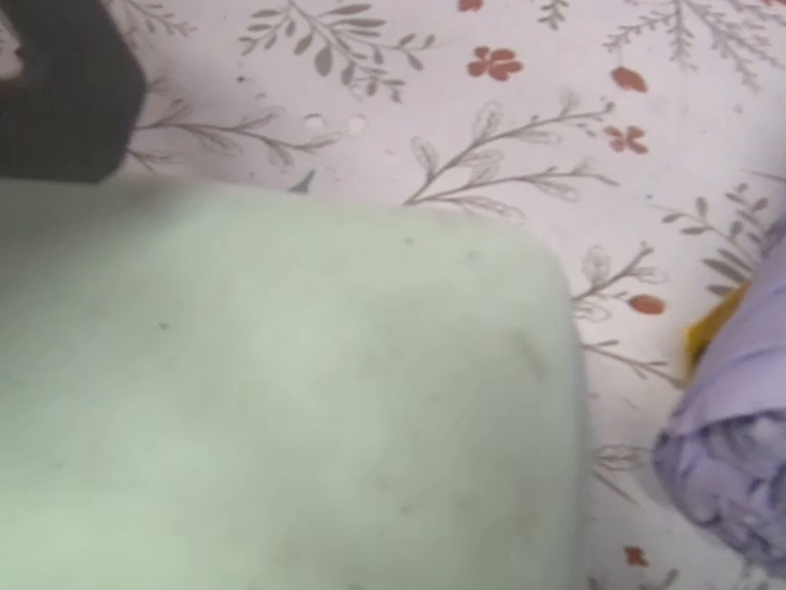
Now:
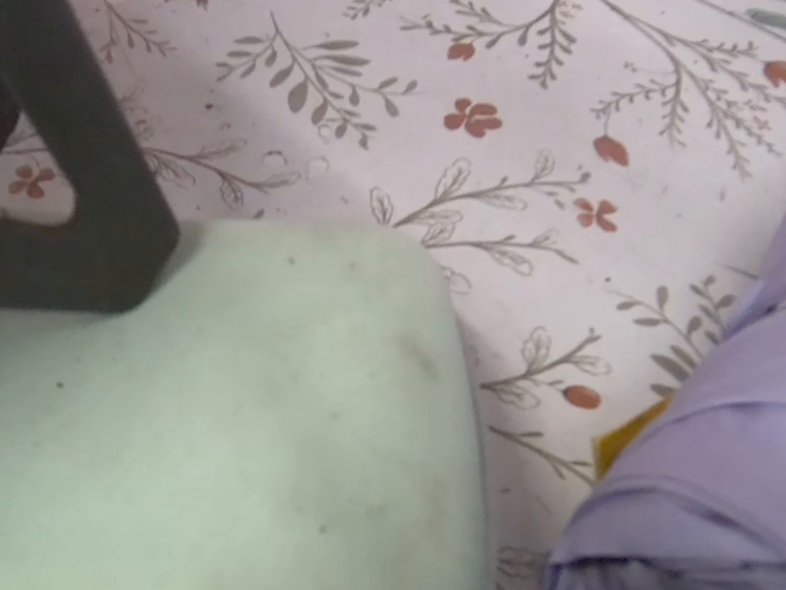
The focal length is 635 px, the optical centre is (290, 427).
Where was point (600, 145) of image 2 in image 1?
[617, 75]
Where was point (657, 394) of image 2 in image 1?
[714, 294]
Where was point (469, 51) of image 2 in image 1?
[478, 2]
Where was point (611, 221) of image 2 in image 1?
[642, 144]
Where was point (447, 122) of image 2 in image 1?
[470, 70]
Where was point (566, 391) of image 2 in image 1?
[632, 301]
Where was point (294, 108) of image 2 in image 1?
[322, 72]
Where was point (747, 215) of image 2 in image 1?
[765, 124]
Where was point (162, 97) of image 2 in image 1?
[194, 75]
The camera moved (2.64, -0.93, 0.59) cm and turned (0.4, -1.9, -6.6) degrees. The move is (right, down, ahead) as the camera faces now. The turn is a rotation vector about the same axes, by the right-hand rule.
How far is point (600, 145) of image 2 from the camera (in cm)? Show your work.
Same point in image 1: (617, 75)
Lens distortion: small, but non-square pixels can throw off triangulation
Estimated depth: about 18.0 cm
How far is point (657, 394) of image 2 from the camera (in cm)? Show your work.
Same point in image 1: (714, 294)
Lens distortion: small, but non-square pixels can throw off triangulation
Estimated depth: about 13.9 cm
